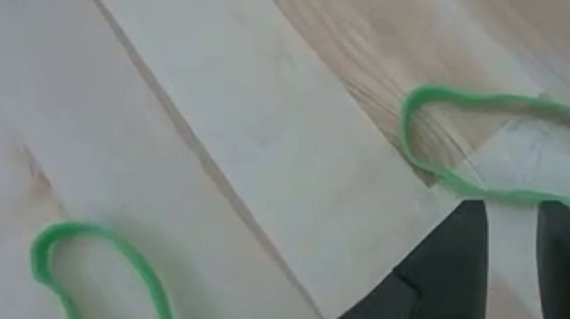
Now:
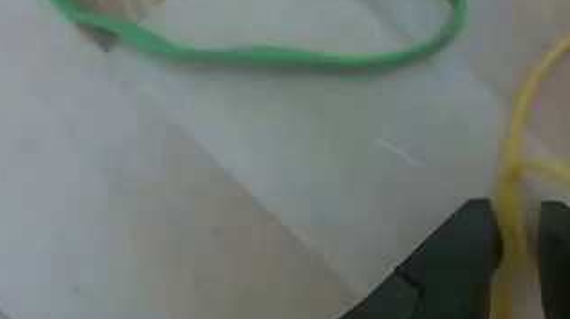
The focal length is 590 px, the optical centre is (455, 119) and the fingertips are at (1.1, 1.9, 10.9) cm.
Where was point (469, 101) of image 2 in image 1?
out of view
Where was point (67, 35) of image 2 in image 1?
[407, 176]
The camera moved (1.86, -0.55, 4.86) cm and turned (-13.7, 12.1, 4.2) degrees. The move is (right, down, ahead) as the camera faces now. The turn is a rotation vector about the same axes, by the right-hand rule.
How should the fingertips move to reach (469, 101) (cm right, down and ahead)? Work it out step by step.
In image 1: out of view, so can't triangulate
Depth by eye ≈ 10.0 cm
Right of the camera = (x − centre x) × depth / focal length = (469 − 455) × 10.0 / 590 = 0.2 cm
Down from the camera = (y − centre y) × depth / focal length = (101 − 119) × 10.0 / 590 = -0.3 cm
From the fingertips = (right, down, depth) − fingertips = (0.2, -0.3, 10.0) − (1.1, 1.9, 10.9) = (-0.9, -2.2, -0.9) cm
Would closing now pinch that exact spot? no
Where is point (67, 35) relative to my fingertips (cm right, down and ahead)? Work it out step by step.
In image 1: (407, 176)
Lens distortion: small
With the camera's turn undone = (407, 176) rotated by (13.7, -12.1, -4.2) degrees = (276, 42)
Shift in x = 276 − 67 = 209 px
Pixels from centre = 276 − 455 = -179 px
Depth = (focal length × move right − pixels from centre × move ahead) / shift = (590 × 1.86 − (-179) × 4.86) / 209 = (1097.4 − (-869.94)) / 209 = 1967.34 / 209 = 9.4 cm
Right of the camera = (x − centre x) × depth / focal length = (67 − 455) × 9.4 / 590 = -6.2 cm
Down from the camera = (y − centre y) × depth / focal length = (35 − 119) × 9.4 / 590 = -1.3 cm
From the fingertips = (right, down, depth) − fingertips = (-6.2, -1.3, 9.4) − (1.1, 1.9, 10.9) = (-7.3, -3.2, -1.5) cm
Would closing now pinch that exact spot? no
